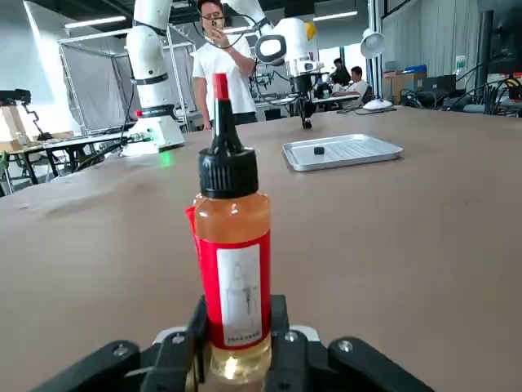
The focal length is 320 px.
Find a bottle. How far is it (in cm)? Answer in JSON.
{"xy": [231, 212], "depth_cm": 11.2}
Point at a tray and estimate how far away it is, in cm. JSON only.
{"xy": [347, 150], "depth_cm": 64.9}
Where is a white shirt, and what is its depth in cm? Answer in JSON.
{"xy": [213, 60], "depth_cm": 237.1}
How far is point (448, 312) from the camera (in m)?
0.182
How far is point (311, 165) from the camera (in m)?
0.533
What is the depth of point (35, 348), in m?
0.200
